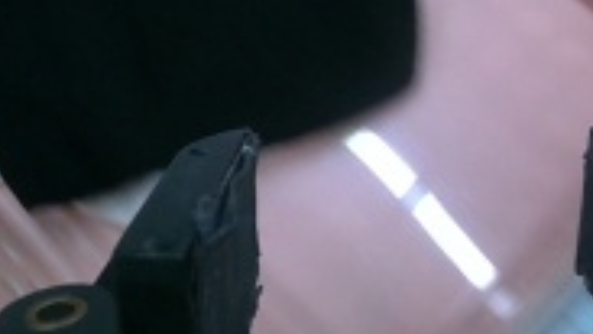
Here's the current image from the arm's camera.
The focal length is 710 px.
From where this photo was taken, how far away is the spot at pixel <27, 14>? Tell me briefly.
The spot at pixel <27, 14> is at a depth of 21.6 centimetres.
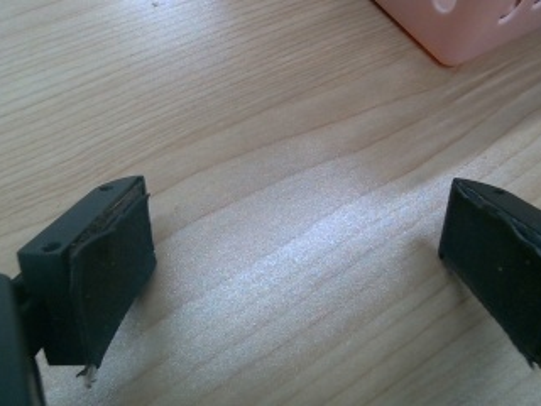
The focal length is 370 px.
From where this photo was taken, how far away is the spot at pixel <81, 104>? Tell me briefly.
The spot at pixel <81, 104> is at a depth of 12.6 centimetres.
